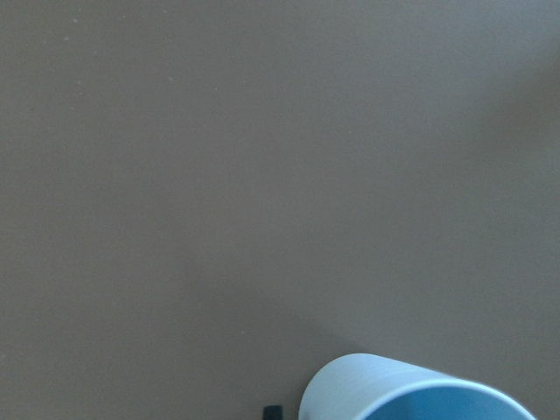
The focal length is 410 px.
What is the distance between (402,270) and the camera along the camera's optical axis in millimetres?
206

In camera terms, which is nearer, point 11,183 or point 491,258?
point 11,183

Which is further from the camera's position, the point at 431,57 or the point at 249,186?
the point at 431,57

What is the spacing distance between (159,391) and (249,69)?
162mm

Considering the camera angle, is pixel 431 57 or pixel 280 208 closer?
pixel 280 208

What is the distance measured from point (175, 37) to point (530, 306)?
23.1cm

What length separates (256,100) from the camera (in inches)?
8.22

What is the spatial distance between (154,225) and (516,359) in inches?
7.64

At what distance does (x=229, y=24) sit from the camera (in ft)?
0.697

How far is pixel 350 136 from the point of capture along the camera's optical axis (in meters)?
0.212

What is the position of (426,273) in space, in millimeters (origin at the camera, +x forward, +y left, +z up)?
(207, -74, -31)

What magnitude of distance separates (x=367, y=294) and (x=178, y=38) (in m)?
0.161

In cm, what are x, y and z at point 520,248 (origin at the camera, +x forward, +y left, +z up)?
(21.5, -12.7, -1.9)

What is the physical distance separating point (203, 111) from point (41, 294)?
4.50 inches

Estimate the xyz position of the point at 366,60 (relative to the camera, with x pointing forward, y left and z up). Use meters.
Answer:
(0.219, -0.046, 0.082)

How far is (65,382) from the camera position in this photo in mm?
181

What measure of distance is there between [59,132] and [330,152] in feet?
0.435

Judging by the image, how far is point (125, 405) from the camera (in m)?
0.183

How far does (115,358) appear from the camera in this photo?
18.5 cm

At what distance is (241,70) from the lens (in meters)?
0.210

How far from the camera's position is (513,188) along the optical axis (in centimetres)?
21.9
